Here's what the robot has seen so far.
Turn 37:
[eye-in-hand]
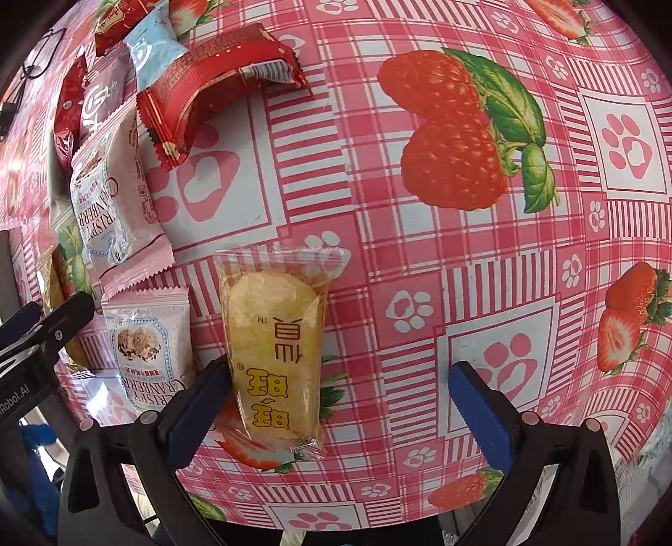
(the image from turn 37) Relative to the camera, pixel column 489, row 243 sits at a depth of 0.11 m.
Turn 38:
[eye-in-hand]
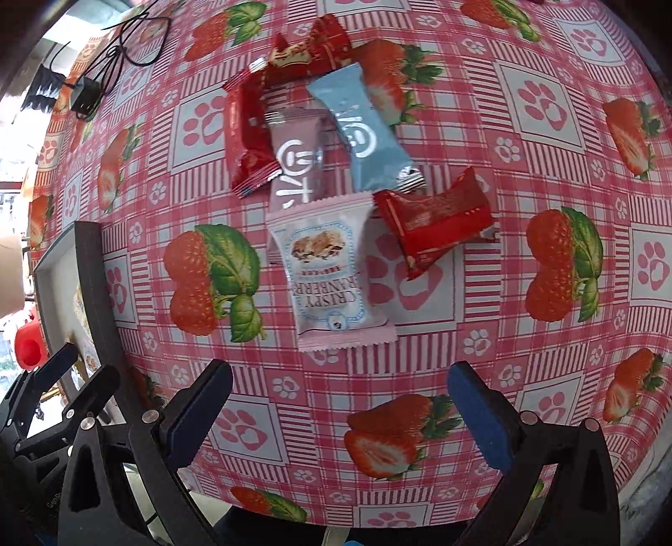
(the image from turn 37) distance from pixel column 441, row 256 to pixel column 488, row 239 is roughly 0.03 m
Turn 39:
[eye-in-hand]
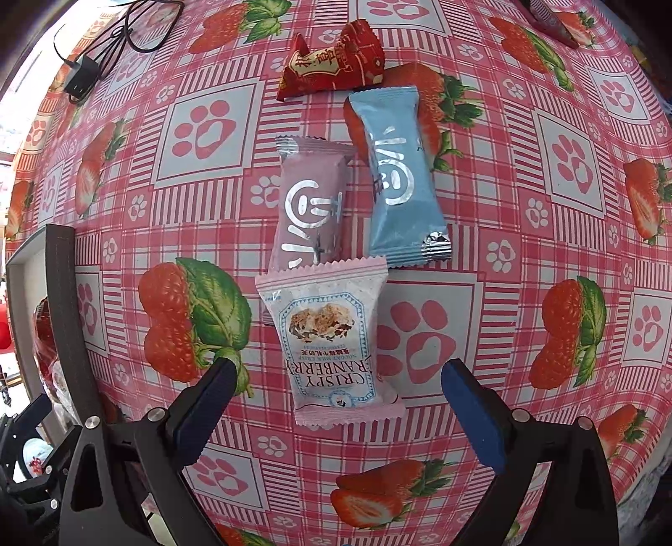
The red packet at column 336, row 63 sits 0.11 m from the camera.
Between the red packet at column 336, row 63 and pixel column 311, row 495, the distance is 0.29 m.
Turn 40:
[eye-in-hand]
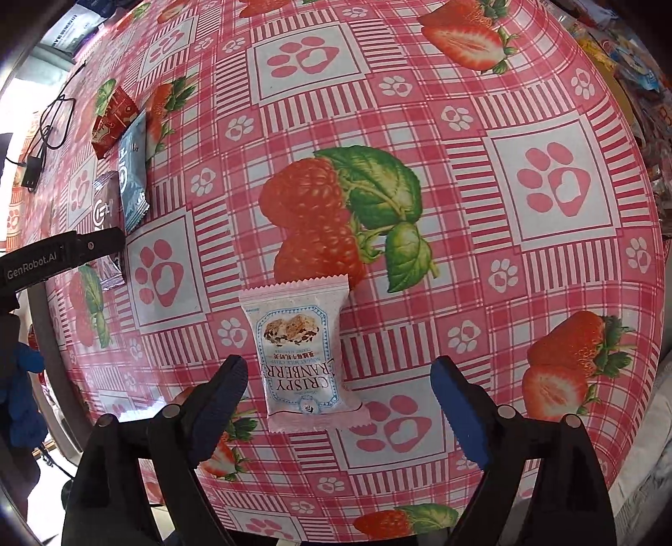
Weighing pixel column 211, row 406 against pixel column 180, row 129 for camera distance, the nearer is pixel column 211, row 406.
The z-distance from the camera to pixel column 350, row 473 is 0.15 m.
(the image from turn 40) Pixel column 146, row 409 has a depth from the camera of 0.17 m.
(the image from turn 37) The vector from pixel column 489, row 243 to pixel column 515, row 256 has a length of 0.02 m.
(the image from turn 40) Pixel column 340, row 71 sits 0.13 m from the camera.
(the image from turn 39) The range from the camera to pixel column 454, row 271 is 0.13 m.
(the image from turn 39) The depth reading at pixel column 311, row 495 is 0.15 m.
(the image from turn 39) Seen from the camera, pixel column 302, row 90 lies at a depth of 0.12 m.
